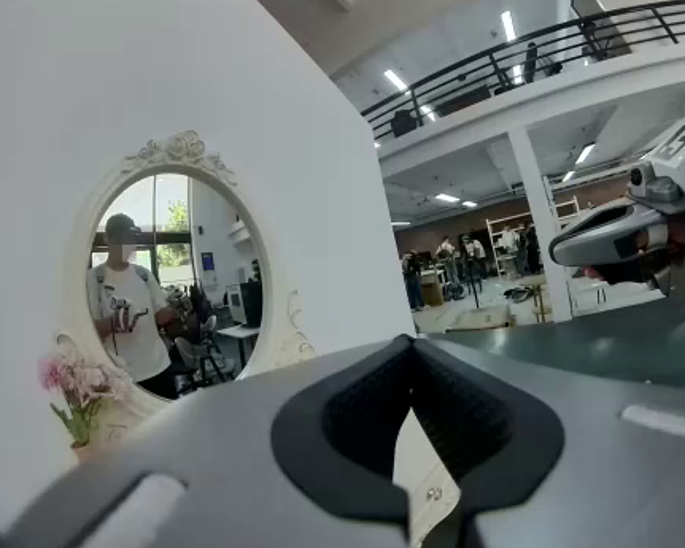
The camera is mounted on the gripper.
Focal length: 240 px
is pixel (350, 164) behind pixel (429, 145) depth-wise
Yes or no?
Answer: No
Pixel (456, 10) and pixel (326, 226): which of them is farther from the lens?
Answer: Pixel (456, 10)
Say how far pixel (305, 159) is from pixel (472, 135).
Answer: 251 centimetres
